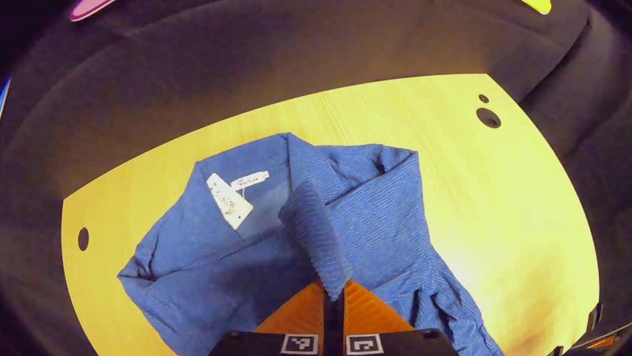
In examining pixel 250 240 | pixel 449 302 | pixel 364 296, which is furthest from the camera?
pixel 250 240

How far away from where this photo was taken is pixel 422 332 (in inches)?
2.43

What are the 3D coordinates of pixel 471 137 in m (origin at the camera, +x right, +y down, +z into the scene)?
(0.265, -0.086, 0.335)

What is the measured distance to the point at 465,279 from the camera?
23.4 cm

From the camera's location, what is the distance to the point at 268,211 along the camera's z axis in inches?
11.90

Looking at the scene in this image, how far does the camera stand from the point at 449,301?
0.206 metres

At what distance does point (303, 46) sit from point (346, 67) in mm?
94

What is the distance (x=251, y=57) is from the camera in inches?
10.08

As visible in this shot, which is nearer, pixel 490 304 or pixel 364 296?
pixel 364 296

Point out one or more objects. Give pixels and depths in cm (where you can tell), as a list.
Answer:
- sleeve [316, 230]
- yellow wooden table [508, 219]: 26.2 cm
- blue ribbed shirt [273, 256]: 25.9 cm

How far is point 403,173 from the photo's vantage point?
0.279 metres

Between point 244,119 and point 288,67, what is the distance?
0.129 metres

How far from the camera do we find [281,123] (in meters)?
0.367

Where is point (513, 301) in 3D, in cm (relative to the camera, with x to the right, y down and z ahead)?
(28.9, 19.9, 20.4)

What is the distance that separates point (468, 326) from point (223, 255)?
329 mm

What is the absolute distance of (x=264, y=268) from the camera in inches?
9.99

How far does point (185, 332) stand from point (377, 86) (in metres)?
0.542
